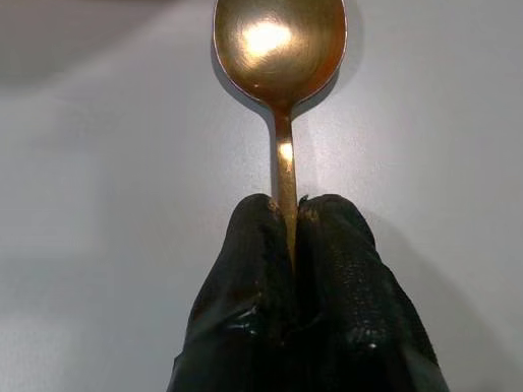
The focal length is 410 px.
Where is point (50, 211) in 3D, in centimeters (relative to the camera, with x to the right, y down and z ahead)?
(-5.8, 0.4, 11.2)

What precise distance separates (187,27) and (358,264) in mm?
91

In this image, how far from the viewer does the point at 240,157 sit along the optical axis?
11.5 centimetres

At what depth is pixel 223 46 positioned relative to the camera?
0.370ft

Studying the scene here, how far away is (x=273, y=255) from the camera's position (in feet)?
0.240

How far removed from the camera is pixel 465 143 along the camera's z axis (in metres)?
0.115

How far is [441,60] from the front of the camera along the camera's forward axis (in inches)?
4.77

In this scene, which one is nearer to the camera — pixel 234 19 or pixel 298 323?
pixel 298 323

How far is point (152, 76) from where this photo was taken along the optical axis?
0.393 ft

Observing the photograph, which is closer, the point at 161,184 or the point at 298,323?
the point at 298,323

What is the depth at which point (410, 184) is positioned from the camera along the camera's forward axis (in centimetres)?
11.3

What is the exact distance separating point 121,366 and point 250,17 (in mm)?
97

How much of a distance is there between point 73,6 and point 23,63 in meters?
0.023

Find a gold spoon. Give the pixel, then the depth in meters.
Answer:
[280,30], 0.111 meters

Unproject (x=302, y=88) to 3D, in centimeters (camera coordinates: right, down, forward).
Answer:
(1.1, -2.9, 11.0)

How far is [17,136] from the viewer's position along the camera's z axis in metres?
0.117

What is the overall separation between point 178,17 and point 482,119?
9.4 centimetres

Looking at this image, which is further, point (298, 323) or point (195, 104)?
point (195, 104)
